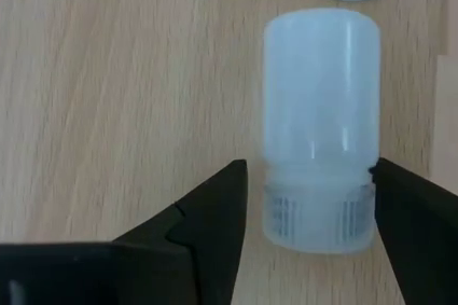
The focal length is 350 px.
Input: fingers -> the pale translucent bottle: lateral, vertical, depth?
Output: Go 1 millimeter right, 18 millimeters up and 14 millimeters back.
